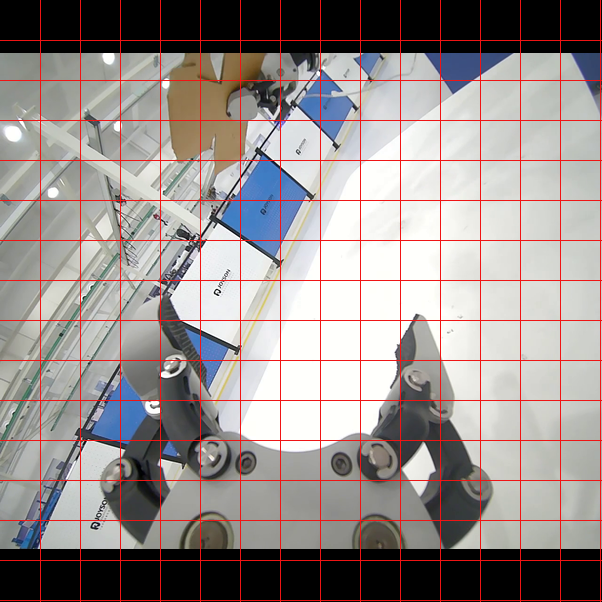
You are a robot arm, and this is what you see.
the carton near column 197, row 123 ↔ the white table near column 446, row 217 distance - 395 millimeters.
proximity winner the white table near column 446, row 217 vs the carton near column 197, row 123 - The carton.
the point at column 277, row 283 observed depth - 3053 millimeters.
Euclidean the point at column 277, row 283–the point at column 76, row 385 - 4171 millimeters.
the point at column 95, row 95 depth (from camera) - 2945 millimeters.
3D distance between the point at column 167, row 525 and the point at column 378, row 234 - 533 millimeters.
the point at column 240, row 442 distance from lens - 63 millimeters.
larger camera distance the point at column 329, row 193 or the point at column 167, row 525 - The point at column 329, row 193.
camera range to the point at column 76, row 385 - 3838 millimeters.
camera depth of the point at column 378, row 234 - 487 millimeters.
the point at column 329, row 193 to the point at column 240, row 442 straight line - 3587 millimeters.
